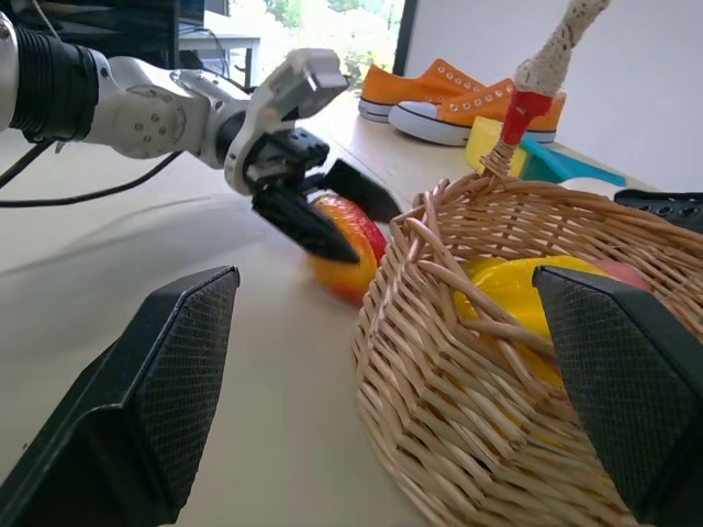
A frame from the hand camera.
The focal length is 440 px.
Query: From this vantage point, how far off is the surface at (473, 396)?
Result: 6.0 inches
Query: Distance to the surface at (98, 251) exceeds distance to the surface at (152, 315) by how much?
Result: 9.5 inches
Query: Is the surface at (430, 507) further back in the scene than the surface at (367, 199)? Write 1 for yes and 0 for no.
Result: 0
